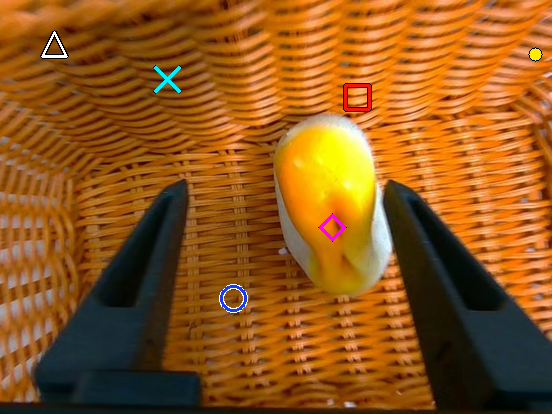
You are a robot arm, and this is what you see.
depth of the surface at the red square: 6.6 inches
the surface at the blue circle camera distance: 7.0 inches
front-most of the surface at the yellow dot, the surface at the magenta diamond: the surface at the magenta diamond
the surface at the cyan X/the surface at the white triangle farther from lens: the surface at the cyan X
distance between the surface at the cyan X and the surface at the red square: 3.2 inches
